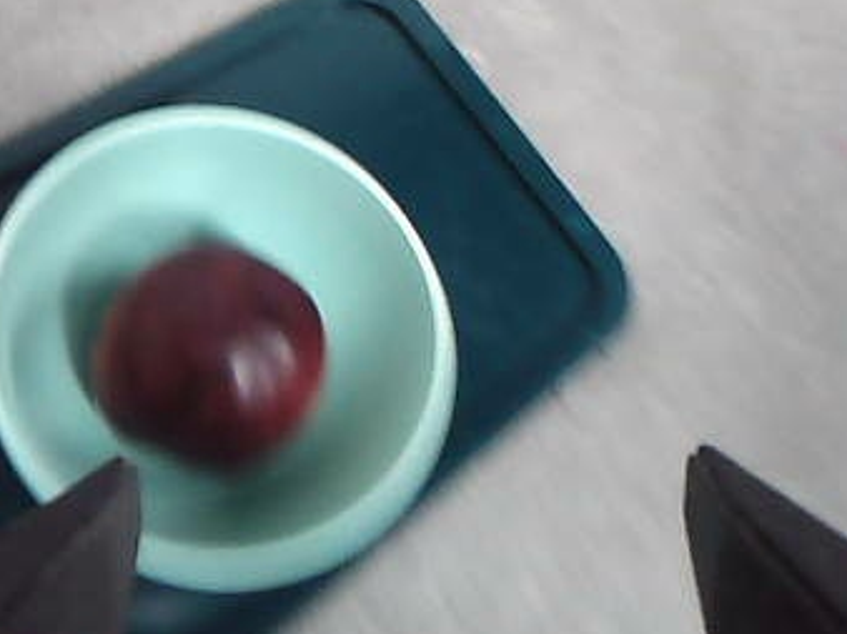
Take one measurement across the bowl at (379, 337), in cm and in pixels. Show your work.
Actual span ~ 12.8 cm
Edge pixels: (13, 200), (421, 488)
Span in pixels = sqrt((421 - 13)**2 + (488 - 200)**2) = 499 px
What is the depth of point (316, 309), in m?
0.314
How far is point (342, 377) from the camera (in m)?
0.333
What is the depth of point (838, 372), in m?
0.427
